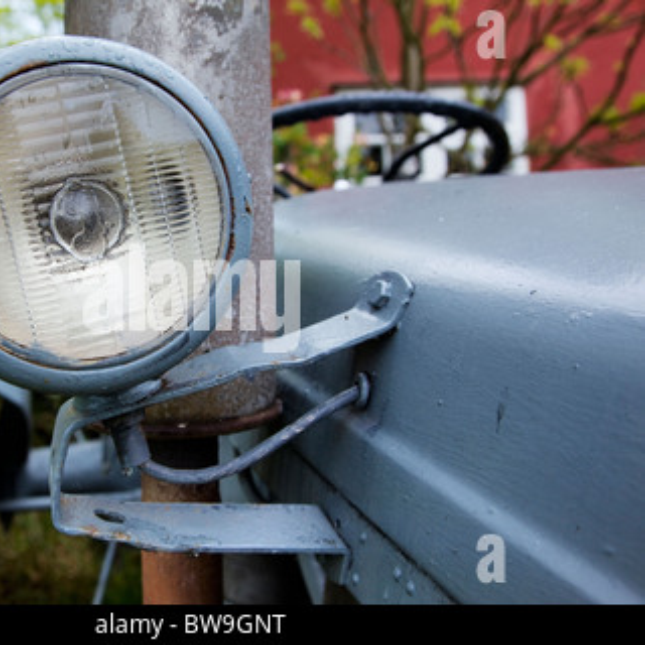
the camera and the metal bracket less than 0.89 meters apart? Reply YES or NO.
YES
The headlight housing at x=73, y=214 is how far from the metal bracket at x=200, y=377? Report lengths in metres. Reply in plain English.
They're about 0.113 meters apart.
How far apart are the surface at x=547, y=321 and the surface at x=123, y=148 in real space, point to point? Report lengths in metres. Reply in plain English.
The distance is about 0.210 meters.
From this vantage point, how far off is the headlight housing? Report lengths in metres. Reply in plain English.
The depth is 0.565 meters.
I'd like the distance from the camera to the surface at x=123, y=148. Report lengths in metres. Reply in plain English.
It's about 0.567 meters away.
